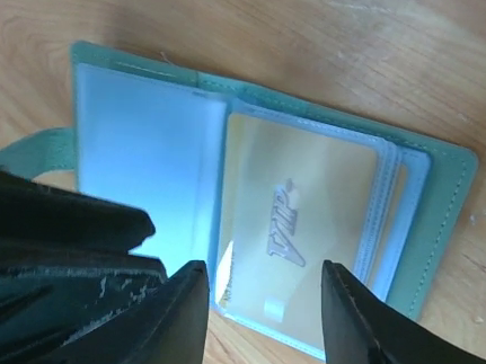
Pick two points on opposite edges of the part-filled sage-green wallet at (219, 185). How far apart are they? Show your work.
Actual span ≈ 14.9 cm
Edges: (71, 127), (436, 270)
Apparent span = √((436 - 71)² + (270 - 127)²) = 392 px
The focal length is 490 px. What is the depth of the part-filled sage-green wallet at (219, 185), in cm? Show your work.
Distance = focal length · actual span / apparent span = 490 · 14.9 / 392 = 18.6 cm
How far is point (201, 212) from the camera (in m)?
0.194
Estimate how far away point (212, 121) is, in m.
0.177
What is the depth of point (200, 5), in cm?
17.5
